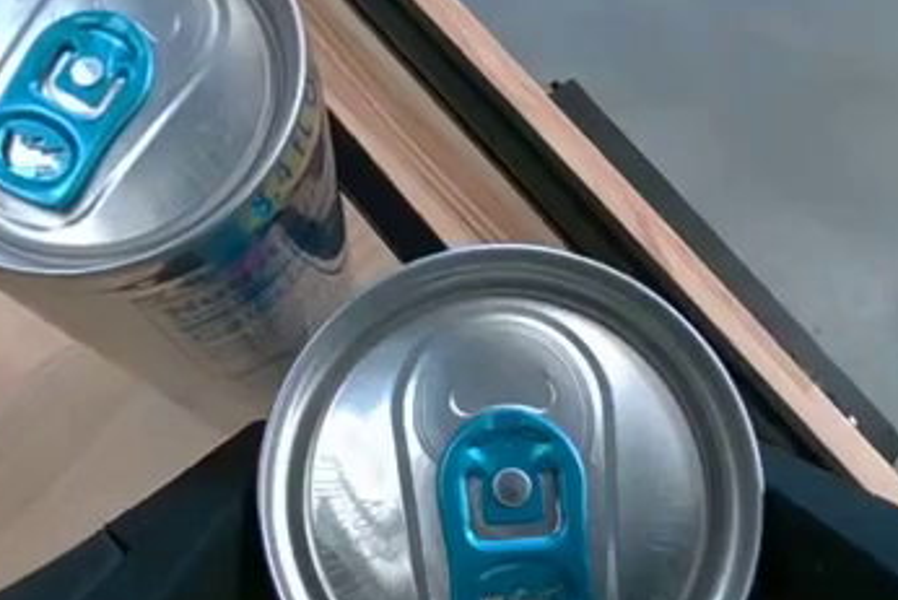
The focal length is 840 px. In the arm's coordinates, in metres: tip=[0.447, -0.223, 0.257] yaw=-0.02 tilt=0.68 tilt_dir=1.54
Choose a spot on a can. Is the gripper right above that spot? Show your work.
Can: at (502, 502)
Going straight down, the gripper lands at: (514, 453)
Offset right in the image ≈ -0.004 m
Offset up in the image ≈ -0.008 m
Image right, in the arm's axes = (cos(yaw), sin(yaw)) = (cos(-0.02), sin(-0.02)) = (1.000, -0.020)
Image up, in the arm's axes = (-sin(yaw), cos(yaw)) = (0.020, 1.000)
Move = offset right * image right + offset up * image up = -0.004 * (1.000, -0.020) + (-0.008) * (0.020, 1.000) = (-0.004, -0.008) m
Target = tip + move = (0.447, -0.223) + (-0.004, -0.008) = (0.443, -0.231) m
Distance to move = sqrt((-0.004)^2 + (-0.008)^2) = 0.009 m
Lined up (within 0.02 m)? 0.009 < 0.02, so yes
